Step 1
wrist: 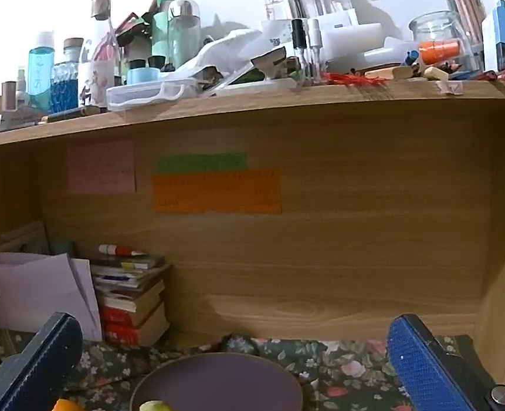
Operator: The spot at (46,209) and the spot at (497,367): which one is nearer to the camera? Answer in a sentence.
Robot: The nearer one is the spot at (497,367).
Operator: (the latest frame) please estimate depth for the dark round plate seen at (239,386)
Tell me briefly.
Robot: 16.0 inches from the camera.
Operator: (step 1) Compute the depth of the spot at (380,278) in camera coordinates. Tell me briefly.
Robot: Around 19.7 inches.
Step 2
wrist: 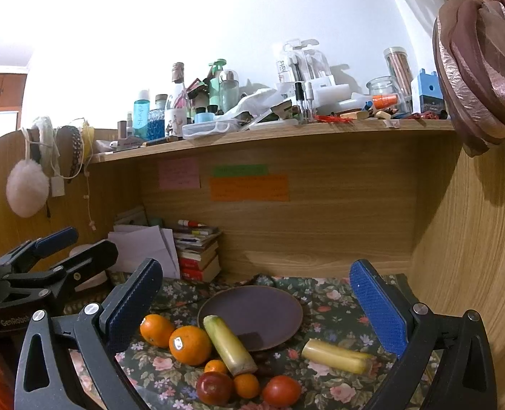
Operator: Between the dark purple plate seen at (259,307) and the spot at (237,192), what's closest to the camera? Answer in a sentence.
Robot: The dark purple plate seen at (259,307) is closest.
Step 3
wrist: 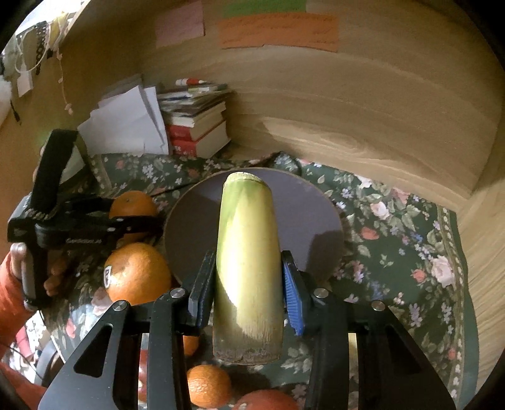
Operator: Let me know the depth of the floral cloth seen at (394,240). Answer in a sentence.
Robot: Its depth is about 7.8 inches.
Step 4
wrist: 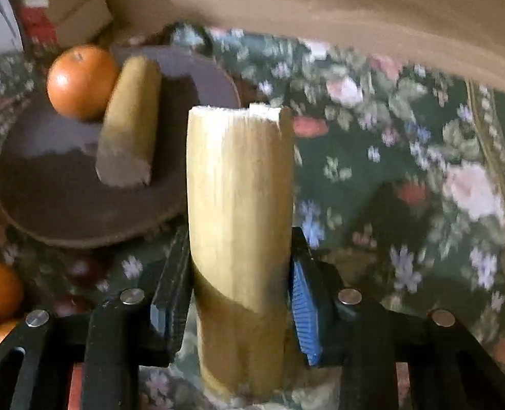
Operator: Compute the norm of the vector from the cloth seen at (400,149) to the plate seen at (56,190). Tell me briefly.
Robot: approx 9.7 inches
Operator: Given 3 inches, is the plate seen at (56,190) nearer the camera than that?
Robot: No
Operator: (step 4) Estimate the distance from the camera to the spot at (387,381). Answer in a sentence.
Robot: I'd say 2.1 inches.
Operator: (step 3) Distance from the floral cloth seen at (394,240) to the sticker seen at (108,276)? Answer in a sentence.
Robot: My estimate is 12.4 inches.
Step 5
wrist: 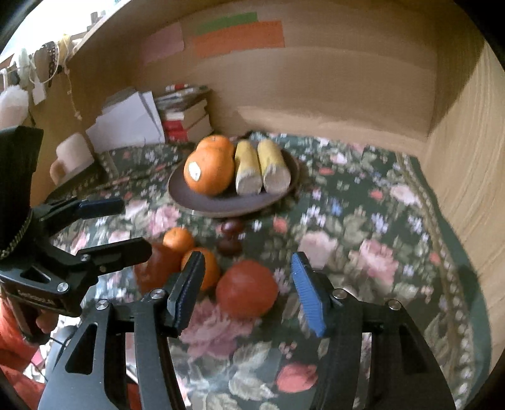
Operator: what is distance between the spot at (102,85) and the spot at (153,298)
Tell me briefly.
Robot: Roughly 23.2 inches.
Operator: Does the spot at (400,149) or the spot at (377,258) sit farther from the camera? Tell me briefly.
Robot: the spot at (400,149)
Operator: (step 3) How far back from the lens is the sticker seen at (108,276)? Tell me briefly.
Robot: 4.9 inches or so.
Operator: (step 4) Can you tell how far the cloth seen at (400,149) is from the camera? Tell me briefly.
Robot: Estimated at 8.4 inches.
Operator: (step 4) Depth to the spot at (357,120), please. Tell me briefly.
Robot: Somewhere near 9.3 inches.
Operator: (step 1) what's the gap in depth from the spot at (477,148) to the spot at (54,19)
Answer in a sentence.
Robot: That's about 5.6 inches.
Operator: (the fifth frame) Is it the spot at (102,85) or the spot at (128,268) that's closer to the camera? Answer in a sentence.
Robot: That's the spot at (128,268).
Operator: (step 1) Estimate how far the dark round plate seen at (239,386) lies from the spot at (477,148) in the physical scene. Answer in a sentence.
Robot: I get 17.6 inches.
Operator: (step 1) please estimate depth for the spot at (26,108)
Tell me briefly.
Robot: 15.5 inches.
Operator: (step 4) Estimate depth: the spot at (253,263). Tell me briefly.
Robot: Maybe 3.6 inches.
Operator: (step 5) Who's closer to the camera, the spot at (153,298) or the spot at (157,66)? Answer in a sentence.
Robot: The spot at (153,298) sits closer.
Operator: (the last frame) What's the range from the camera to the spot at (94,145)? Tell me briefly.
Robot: Approximately 15.1 inches.
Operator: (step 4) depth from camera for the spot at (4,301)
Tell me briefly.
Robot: 5.1 inches, roughly.
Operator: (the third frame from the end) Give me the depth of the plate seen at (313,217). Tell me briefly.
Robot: 8.5 inches.
